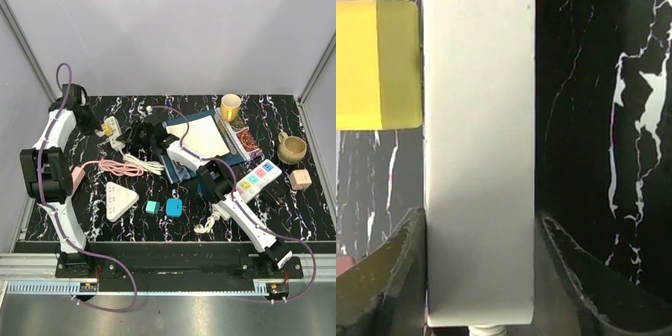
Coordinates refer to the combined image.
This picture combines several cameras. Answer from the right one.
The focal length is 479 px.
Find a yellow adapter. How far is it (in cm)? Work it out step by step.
Position in the image: (345, 65)
Edge pixels: (345, 0), (350, 130)
Span in pixels = √((350 − 345)² + (130 − 0)²) = 130 px
Physical span ≈ 4.1 cm
Distance from the camera = focal length × physical span ÷ span in pixels = 479 × 4.1 ÷ 130 = 15.1 cm
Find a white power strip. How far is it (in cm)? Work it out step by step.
Position in the image: (479, 44)
Edge pixels: (423, 154), (533, 152)
Span in pixels = √((533 − 423)² + (154 − 152)²) = 110 px
Physical span ≈ 3.0 cm
Distance from the camera = focal length × physical span ÷ span in pixels = 479 × 3.0 ÷ 110 = 13.1 cm
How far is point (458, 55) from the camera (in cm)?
12.9
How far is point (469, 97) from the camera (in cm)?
12.9
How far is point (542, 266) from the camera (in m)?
0.120
